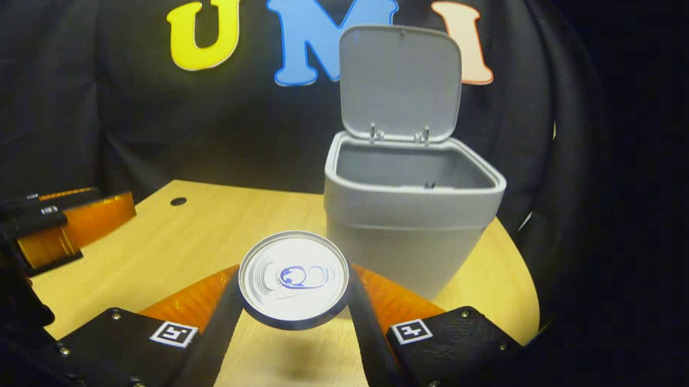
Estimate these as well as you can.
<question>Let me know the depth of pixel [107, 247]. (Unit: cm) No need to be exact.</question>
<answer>Around 34 cm.</answer>
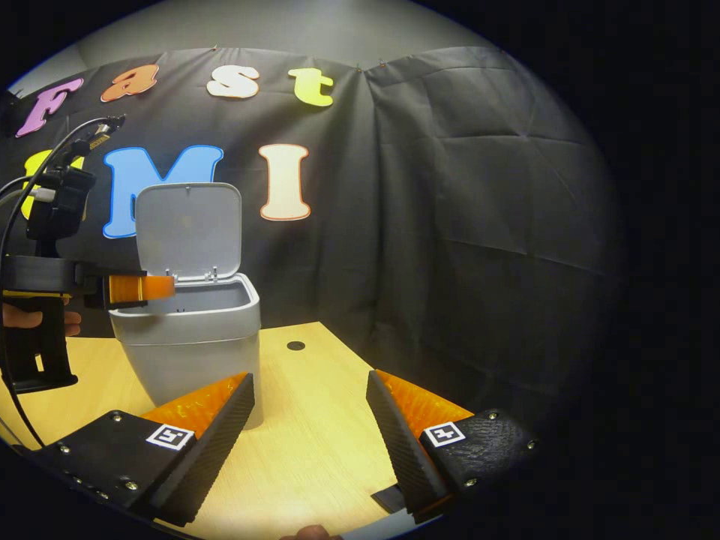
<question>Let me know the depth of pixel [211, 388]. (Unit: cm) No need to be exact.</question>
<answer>Around 10 cm.</answer>
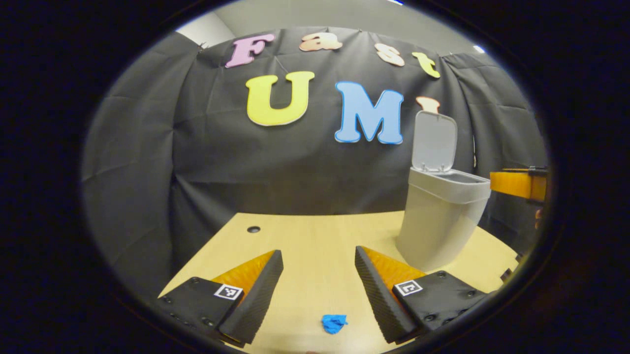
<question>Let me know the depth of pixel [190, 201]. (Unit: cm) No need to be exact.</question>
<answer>Around 71 cm.</answer>
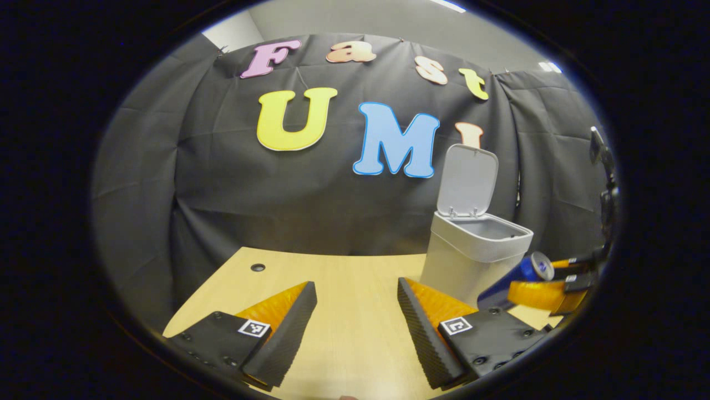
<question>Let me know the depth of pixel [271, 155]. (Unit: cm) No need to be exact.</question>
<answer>Around 58 cm.</answer>
